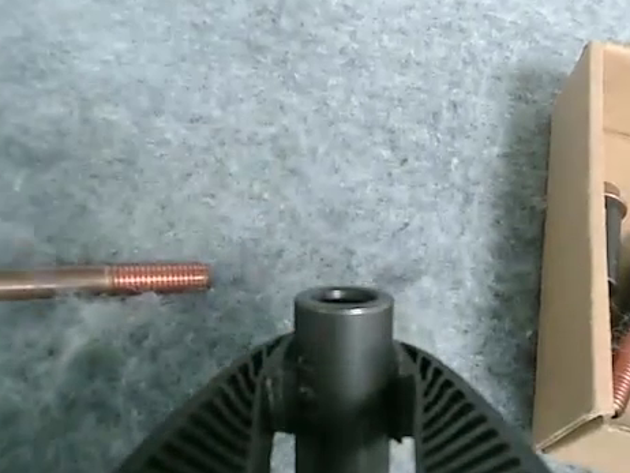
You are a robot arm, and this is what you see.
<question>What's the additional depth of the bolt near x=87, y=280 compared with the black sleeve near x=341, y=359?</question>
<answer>7.4cm</answer>
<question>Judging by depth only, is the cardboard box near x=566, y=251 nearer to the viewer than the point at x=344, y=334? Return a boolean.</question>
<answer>false</answer>
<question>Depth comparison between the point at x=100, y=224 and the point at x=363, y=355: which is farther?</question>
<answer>the point at x=100, y=224</answer>
